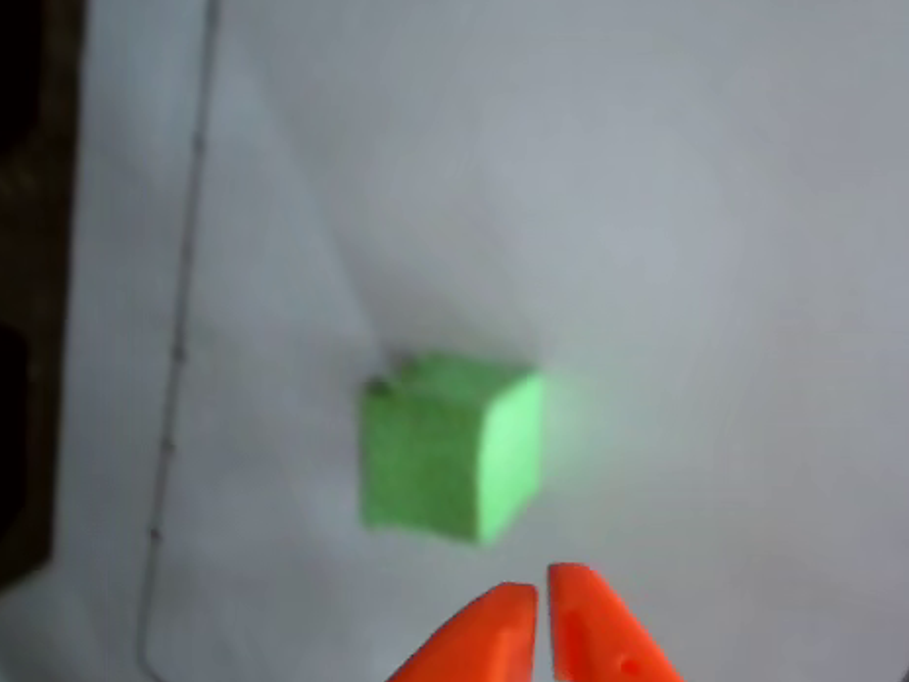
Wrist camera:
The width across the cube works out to 4.8 centimetres.
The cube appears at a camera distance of 15.0 centimetres.
